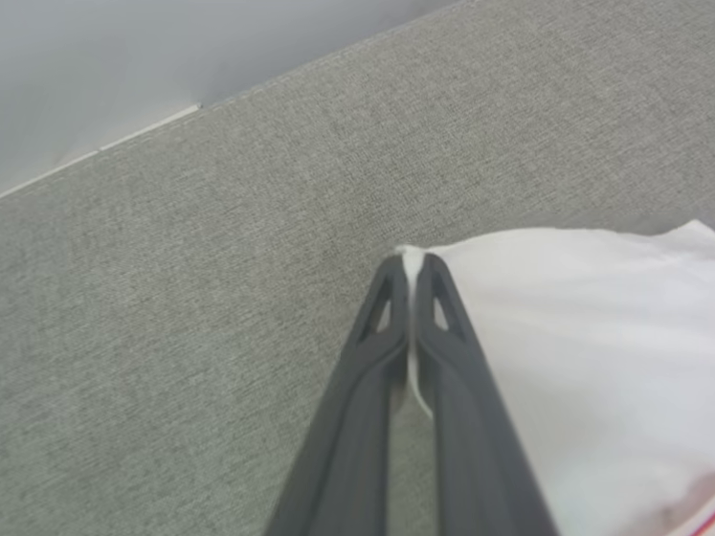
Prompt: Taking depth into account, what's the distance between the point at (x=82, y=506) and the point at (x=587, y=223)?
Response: The actual distance between the point at (x=82, y=506) and the point at (x=587, y=223) is close to 198 millimetres.

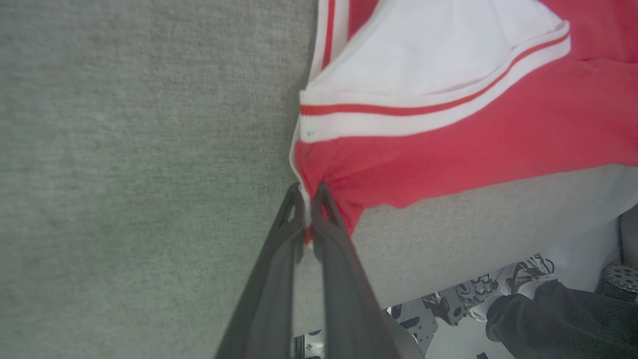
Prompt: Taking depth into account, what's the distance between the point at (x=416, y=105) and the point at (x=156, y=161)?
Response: The actual distance between the point at (x=416, y=105) and the point at (x=156, y=161) is close to 110 millimetres.

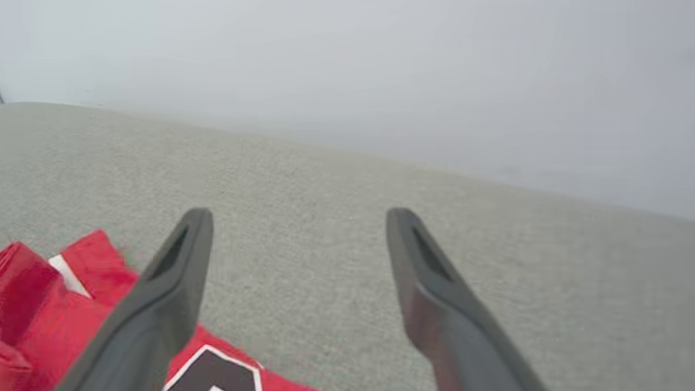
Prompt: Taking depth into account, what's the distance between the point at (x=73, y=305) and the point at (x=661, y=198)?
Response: The actual distance between the point at (x=73, y=305) and the point at (x=661, y=198) is close to 604 millimetres.

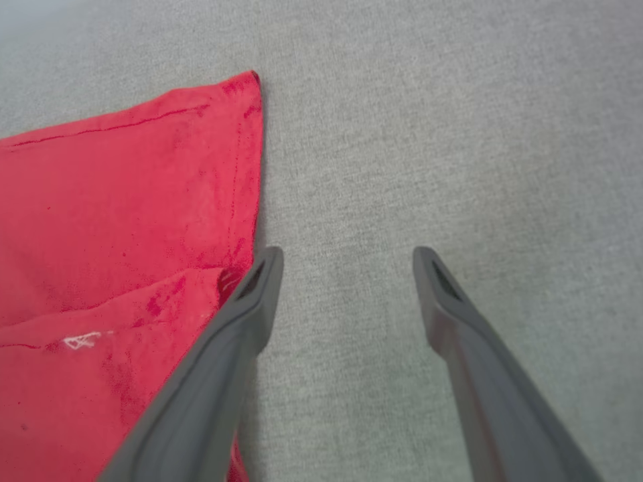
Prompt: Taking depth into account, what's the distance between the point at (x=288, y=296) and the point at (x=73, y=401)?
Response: The actual distance between the point at (x=288, y=296) and the point at (x=73, y=401) is close to 111 millimetres.

